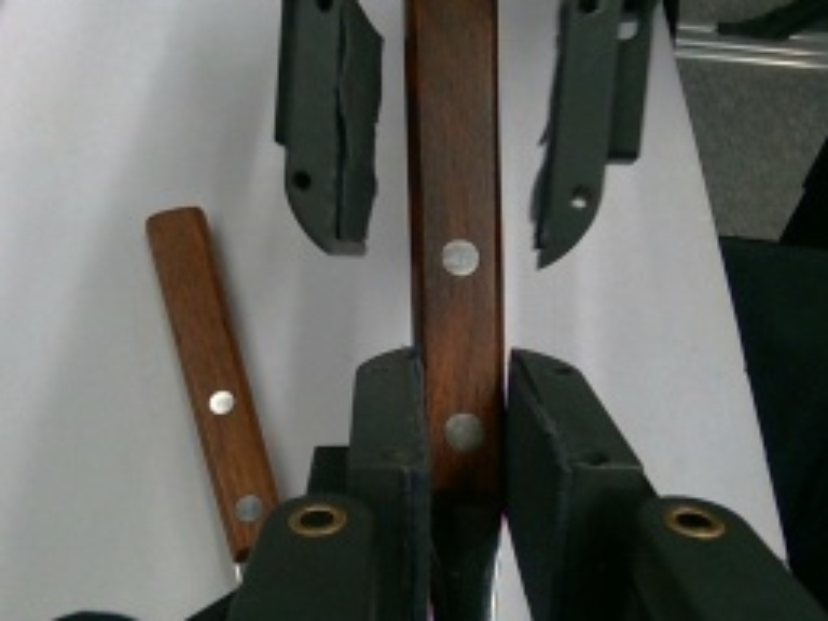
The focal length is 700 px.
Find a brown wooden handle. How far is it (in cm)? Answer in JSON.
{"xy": [179, 231], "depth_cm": 18.6}
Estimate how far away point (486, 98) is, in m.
0.099
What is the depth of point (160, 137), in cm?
21.4
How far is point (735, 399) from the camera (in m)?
0.182
